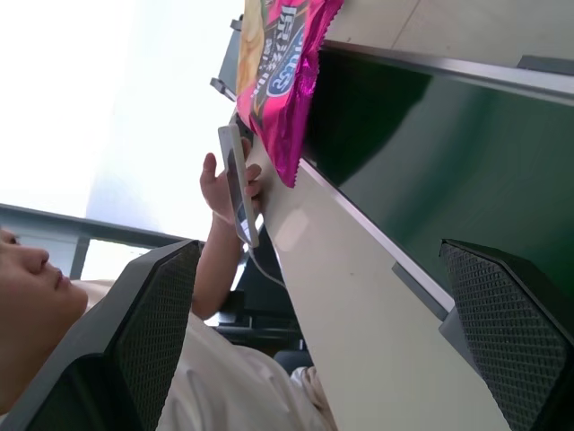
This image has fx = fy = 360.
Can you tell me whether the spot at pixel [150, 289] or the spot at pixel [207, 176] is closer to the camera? The spot at pixel [150, 289]
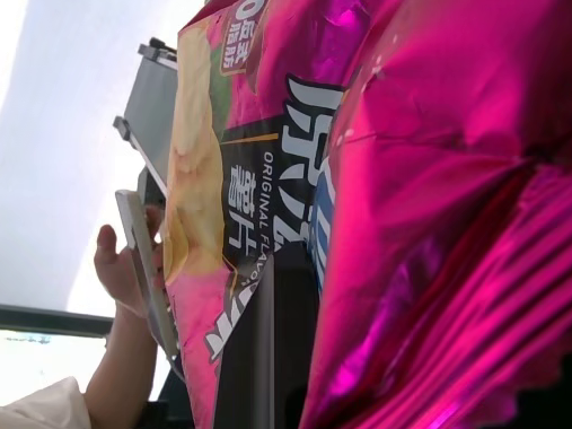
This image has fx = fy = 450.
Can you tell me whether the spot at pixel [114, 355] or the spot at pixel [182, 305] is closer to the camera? The spot at pixel [182, 305]
